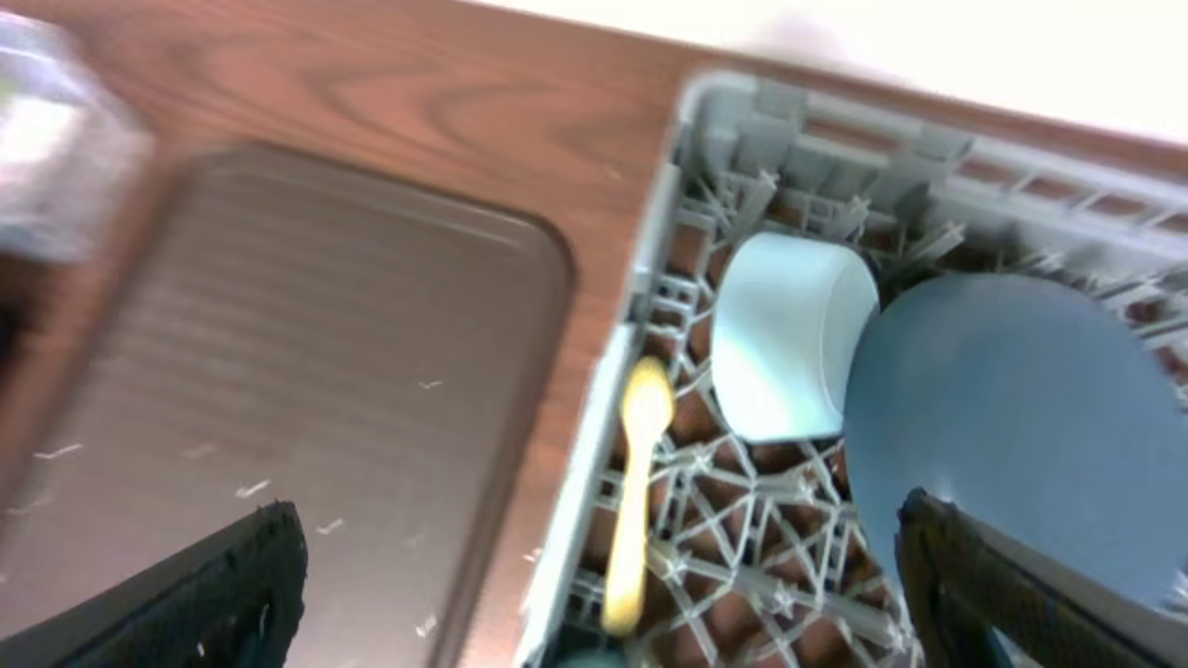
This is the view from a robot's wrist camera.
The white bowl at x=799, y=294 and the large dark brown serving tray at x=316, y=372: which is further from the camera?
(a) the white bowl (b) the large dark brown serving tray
(b)

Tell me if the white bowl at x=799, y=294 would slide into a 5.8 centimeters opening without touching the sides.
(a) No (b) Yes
(a)

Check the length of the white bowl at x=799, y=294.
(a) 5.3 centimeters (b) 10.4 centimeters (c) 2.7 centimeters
(b)

